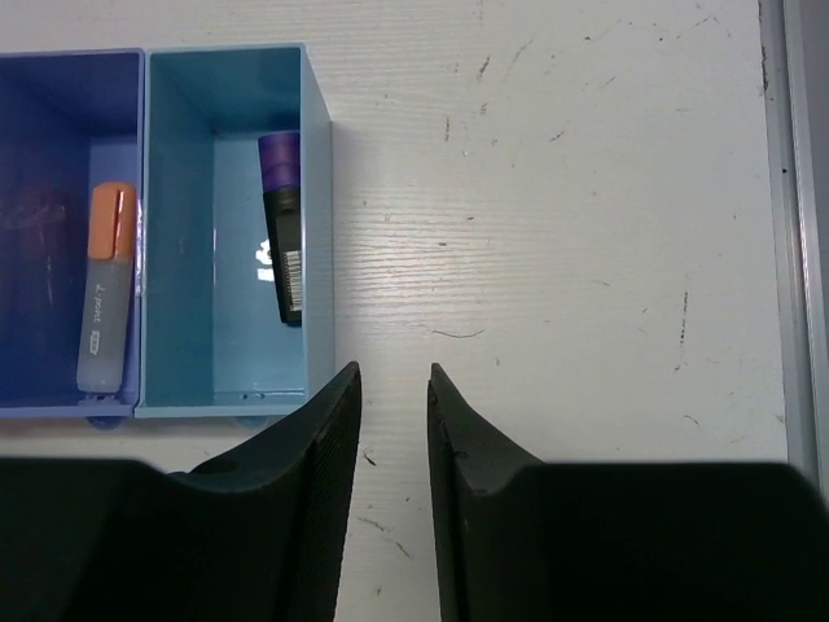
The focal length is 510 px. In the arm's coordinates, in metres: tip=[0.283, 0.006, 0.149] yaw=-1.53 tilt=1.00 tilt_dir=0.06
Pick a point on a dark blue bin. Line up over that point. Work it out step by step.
Dark blue bin: at (39, 156)
Where the gripper would land: (411, 376)
Offset right in the image ≈ -0.192 m
Offset up in the image ≈ 0.110 m
Image right, in the arm's axes = (cos(yaw), sin(yaw)) = (cos(-1.53), sin(-1.53)) = (0.041, -0.999)
Image up, in the arm's axes = (-sin(yaw), cos(yaw)) = (0.999, 0.041)
Move = offset right × image right + offset up × image up = -0.192 × (0.041, -0.999) + 0.110 × (0.999, 0.041) = (0.102, 0.196) m
Target = tip + move = (0.283, 0.006) + (0.102, 0.196) = (0.385, 0.202) m
Length of the move = √(0.102² + 0.196²) = 0.221 m
Lined up before moving (within 0.02 m)? 0.221 ≥ 0.02, so no
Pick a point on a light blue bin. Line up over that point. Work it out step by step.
Light blue bin: at (209, 324)
Where the gripper would land: (411, 376)
Offset right in the image ≈ -0.114 m
Offset up in the image ≈ 0.028 m
Image right, in the arm's axes = (cos(yaw), sin(yaw)) = (cos(-1.53), sin(-1.53)) = (0.041, -0.999)
Image up, in the arm's axes = (-sin(yaw), cos(yaw)) = (0.999, 0.041)
Move = offset right × image right + offset up × image up = -0.114 × (0.041, -0.999) + 0.028 × (0.999, 0.041) = (0.023, 0.115) m
Target = tip + move = (0.283, 0.006) + (0.023, 0.115) = (0.306, 0.121) m
Length of the move = √(0.023² + 0.115²) = 0.117 m
Lined up before moving (within 0.02 m)? 0.117 ≥ 0.02, so no
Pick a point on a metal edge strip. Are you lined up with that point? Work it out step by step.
Metal edge strip: at (793, 233)
Where the gripper would land: (411, 376)
Offset right in the image ≈ 0.219 m
Offset up in the image ≈ 0.083 m
Image right, in the arm's axes = (cos(yaw), sin(yaw)) = (cos(-1.53), sin(-1.53)) = (0.041, -0.999)
Image up, in the arm's axes = (-sin(yaw), cos(yaw)) = (0.999, 0.041)
Move = offset right × image right + offset up × image up = 0.219 × (0.041, -0.999) + 0.083 × (0.999, 0.041) = (0.092, -0.215) m
Target = tip + move = (0.283, 0.006) + (0.092, -0.215) = (0.375, -0.209) m
Length of the move = √(0.092² + (-0.215)²) = 0.234 m
Lined up (within 0.02 m)? 0.234 ≥ 0.02, so no
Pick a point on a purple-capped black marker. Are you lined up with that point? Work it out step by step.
Purple-capped black marker: at (281, 233)
Where the gripper would land: (411, 376)
Offset right in the image ≈ -0.071 m
Offset up in the image ≈ 0.076 m
Image right, in the arm's axes = (cos(yaw), sin(yaw)) = (cos(-1.53), sin(-1.53)) = (0.041, -0.999)
Image up, in the arm's axes = (-sin(yaw), cos(yaw)) = (0.999, 0.041)
Move = offset right × image right + offset up × image up = -0.071 × (0.041, -0.999) + 0.076 × (0.999, 0.041) = (0.073, 0.074) m
Target = tip + move = (0.283, 0.006) + (0.073, 0.074) = (0.356, 0.080) m
Length of the move = √(0.073² + 0.074²) = 0.104 m
Lined up (within 0.02 m)? 0.104 ≥ 0.02, so no
